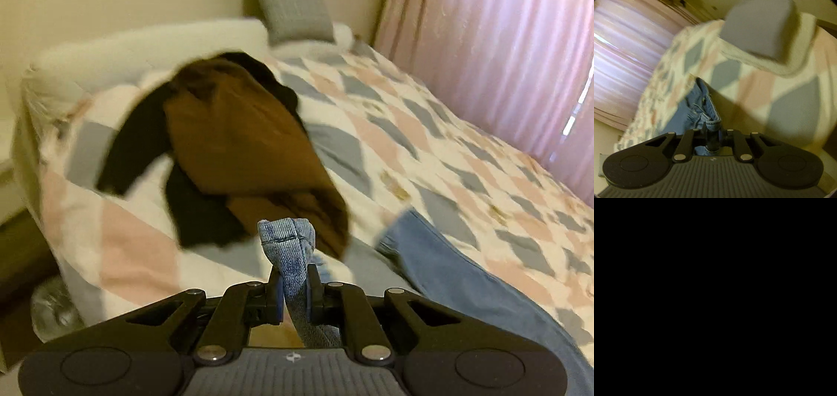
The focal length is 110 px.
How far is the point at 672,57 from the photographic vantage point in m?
0.94

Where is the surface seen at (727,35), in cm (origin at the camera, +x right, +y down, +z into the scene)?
(3.8, -17.2, 28.5)

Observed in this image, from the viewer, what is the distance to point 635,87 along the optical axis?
5.393 feet

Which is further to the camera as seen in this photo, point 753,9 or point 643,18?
point 643,18

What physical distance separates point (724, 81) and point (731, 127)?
0.15 m

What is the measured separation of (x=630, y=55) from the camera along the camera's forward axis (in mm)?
1361

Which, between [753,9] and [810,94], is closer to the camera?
[810,94]

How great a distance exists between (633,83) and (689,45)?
160.3 centimetres

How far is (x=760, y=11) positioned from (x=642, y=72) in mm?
1938

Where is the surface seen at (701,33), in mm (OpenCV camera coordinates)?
(-69, -361, 565)

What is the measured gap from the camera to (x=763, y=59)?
0.24 meters

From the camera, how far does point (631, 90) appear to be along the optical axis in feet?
5.30

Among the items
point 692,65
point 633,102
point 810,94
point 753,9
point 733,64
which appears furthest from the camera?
point 633,102

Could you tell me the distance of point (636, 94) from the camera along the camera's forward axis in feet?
5.58

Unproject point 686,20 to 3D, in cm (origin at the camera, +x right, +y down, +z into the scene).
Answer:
(-46.7, -131.4, 157.1)

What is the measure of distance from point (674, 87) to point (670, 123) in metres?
0.22

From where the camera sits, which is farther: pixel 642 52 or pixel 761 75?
pixel 642 52

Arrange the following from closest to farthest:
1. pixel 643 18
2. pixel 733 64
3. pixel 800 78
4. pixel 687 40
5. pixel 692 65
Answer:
pixel 800 78
pixel 733 64
pixel 692 65
pixel 687 40
pixel 643 18

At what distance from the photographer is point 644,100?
3.620 feet

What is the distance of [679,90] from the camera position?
0.58 meters

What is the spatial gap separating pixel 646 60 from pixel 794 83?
196.4 centimetres

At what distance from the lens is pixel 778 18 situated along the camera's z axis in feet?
0.57

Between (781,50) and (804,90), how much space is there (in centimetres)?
9.3
